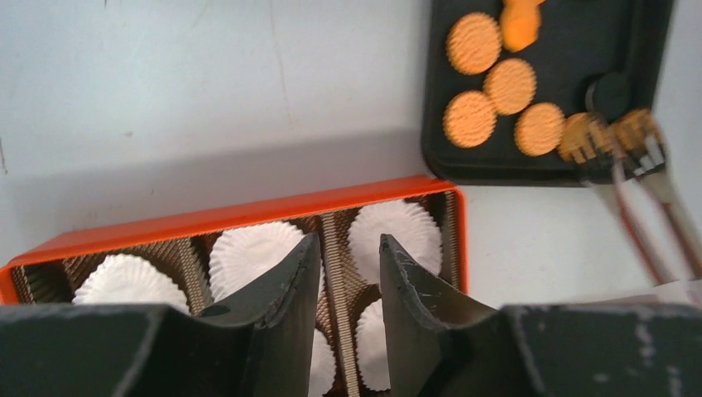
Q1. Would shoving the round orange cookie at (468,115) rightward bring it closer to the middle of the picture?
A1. no

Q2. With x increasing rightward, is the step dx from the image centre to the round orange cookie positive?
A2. yes

